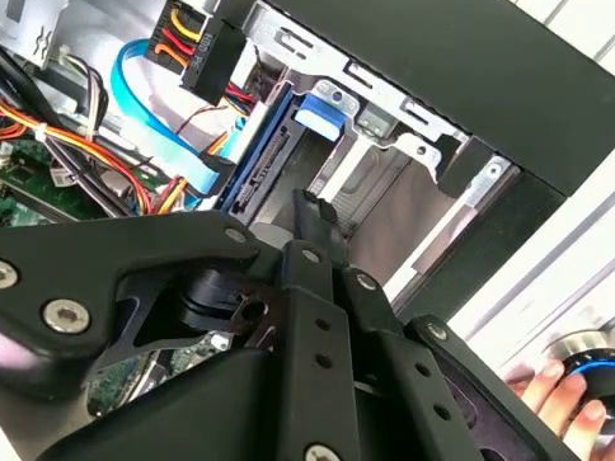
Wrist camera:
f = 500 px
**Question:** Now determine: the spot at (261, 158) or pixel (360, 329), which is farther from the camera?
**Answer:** The spot at (261, 158)

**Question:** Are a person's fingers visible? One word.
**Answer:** Yes

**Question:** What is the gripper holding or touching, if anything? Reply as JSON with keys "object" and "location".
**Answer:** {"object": "dark part with a silvery edge", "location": "inside the open computer case"}

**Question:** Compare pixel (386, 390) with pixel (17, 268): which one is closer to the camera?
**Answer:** Pixel (17, 268)

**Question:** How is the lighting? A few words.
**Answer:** Bright, washed out at right

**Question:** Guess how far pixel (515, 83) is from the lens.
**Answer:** About 6.2 inches

